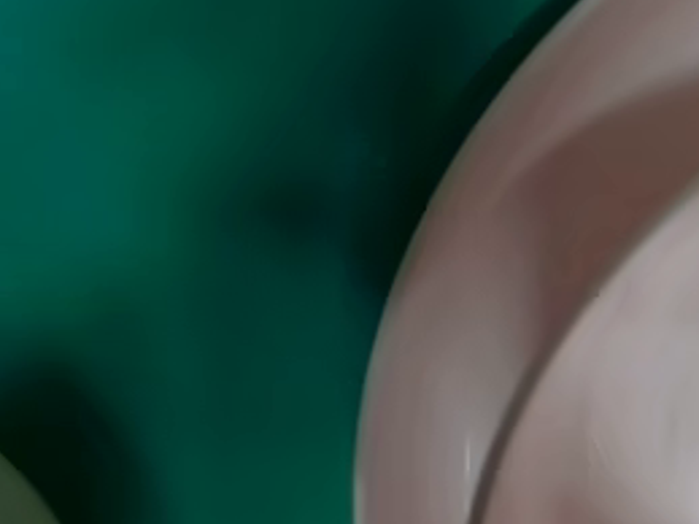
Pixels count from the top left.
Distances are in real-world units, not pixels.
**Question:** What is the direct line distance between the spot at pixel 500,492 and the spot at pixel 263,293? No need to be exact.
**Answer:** Somewhere around 5 cm.

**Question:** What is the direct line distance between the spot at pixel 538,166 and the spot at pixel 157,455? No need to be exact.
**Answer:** Somewhere around 8 cm.

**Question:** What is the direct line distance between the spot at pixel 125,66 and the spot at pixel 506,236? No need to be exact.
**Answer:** Somewhere around 6 cm.

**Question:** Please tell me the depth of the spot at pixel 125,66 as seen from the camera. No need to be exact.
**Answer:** Close to 13 cm.

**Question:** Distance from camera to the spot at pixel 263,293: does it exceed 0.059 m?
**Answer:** yes

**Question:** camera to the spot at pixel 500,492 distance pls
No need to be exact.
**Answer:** Depth: 13 cm.

